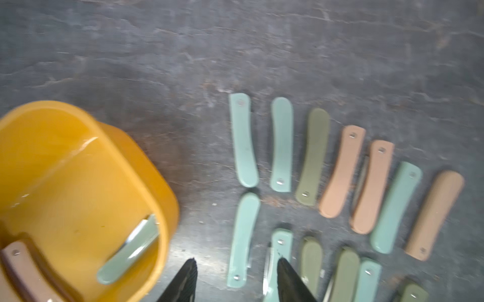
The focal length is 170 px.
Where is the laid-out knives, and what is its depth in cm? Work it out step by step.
Pixel: (340, 169)
Edges: (327, 217), (356, 126)
Span in the image = √((356 - 327)² + (217 - 126)²) = 96 px
True span ≈ 10.1 cm
Depth = focal length × true span / span in the image = 170 × 10.1 / 96 = 17.9 cm
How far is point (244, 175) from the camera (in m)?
0.188
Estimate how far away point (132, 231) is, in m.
0.194
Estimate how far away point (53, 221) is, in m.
0.193
